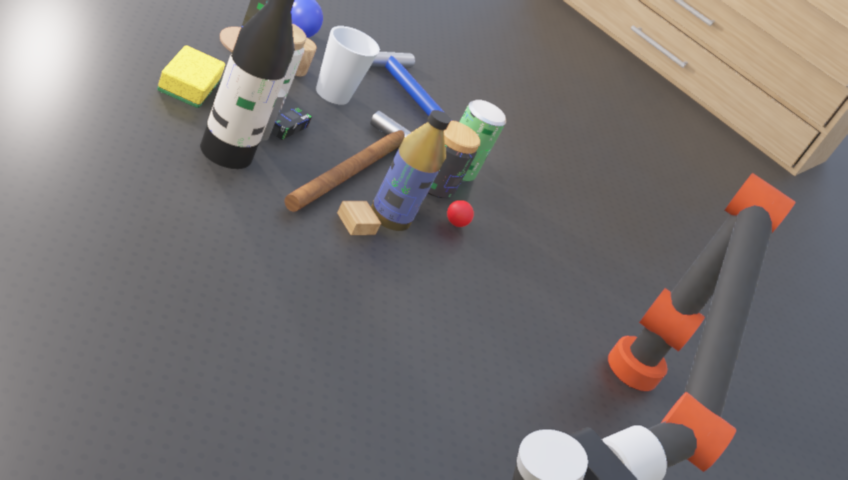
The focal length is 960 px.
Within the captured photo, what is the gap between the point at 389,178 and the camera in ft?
4.44

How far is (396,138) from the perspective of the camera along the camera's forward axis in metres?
1.54

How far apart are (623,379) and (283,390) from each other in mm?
509

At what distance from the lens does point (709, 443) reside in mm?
1032

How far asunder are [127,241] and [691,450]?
0.69 m

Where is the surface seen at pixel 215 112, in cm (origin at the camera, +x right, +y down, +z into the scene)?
(-28.3, -17.3, 130.0)

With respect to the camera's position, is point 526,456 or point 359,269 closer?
point 526,456

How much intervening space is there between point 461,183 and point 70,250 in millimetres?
676

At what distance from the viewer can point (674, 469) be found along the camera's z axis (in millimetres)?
1235

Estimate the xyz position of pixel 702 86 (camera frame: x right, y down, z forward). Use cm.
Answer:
(67.5, -37.2, 232.2)

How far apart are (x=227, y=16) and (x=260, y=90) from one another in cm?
47.3

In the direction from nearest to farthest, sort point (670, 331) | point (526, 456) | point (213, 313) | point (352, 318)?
point (526, 456) < point (213, 313) < point (352, 318) < point (670, 331)

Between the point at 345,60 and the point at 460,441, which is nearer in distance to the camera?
the point at 460,441

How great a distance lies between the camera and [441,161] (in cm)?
133.0

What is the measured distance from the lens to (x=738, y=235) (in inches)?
47.14

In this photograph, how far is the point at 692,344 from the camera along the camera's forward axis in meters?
1.49

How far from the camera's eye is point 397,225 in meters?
1.38
